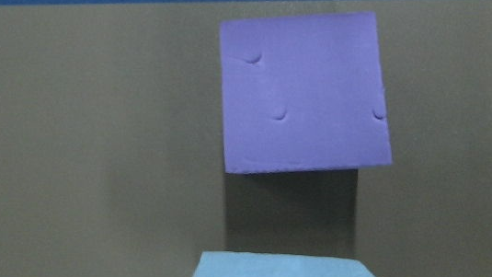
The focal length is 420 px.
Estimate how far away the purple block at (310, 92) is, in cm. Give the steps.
Real size ≈ 6.0 cm
Opposite edges: (223, 98), (383, 88)
Size in pixels = sqrt((383 - 223)^2 + (98 - 88)^2) = 160 px
Distance from the camera = focal length * real size / size in pixels = 420 * 6.0 / 160 = 15.8 cm
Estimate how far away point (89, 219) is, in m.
0.218
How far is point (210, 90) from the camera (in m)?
0.224
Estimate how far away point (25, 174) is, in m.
0.223
